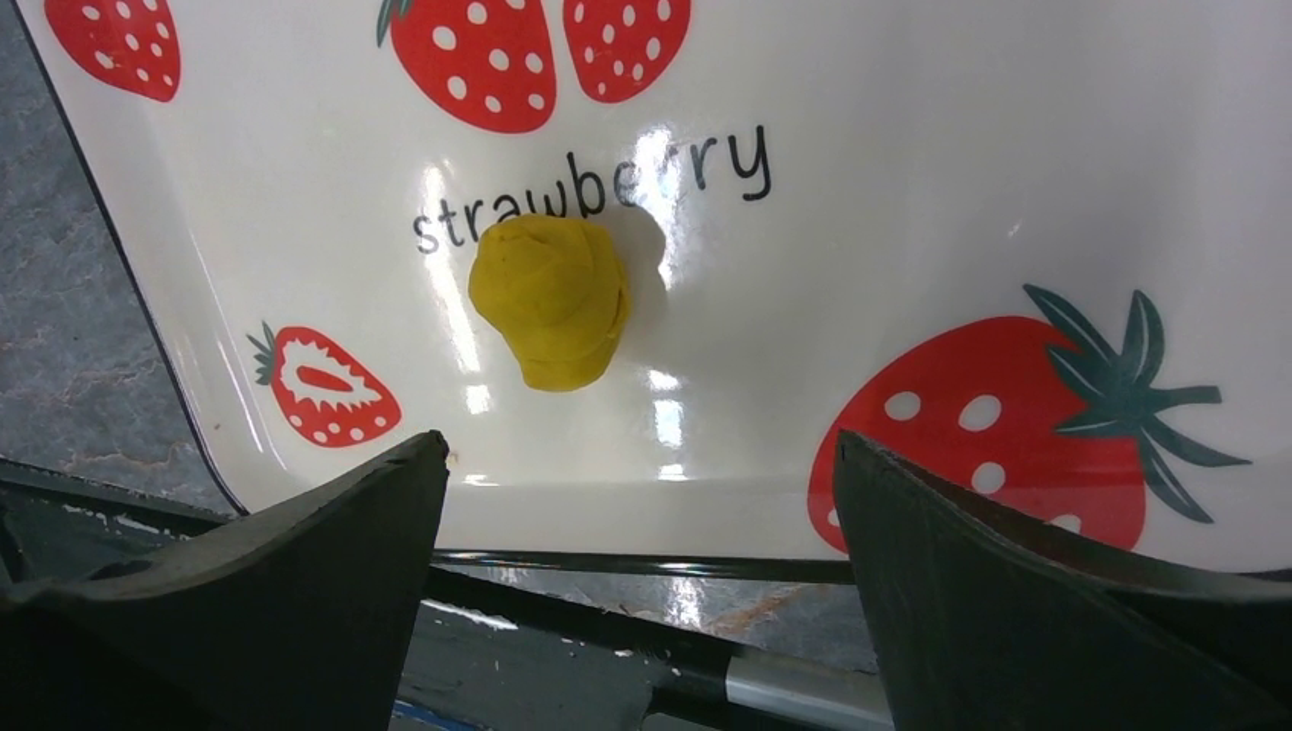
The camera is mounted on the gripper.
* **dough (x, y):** <553, 299>
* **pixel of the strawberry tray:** <946, 229>
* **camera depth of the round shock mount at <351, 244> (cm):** not in this picture
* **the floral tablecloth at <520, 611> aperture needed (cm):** not in frame
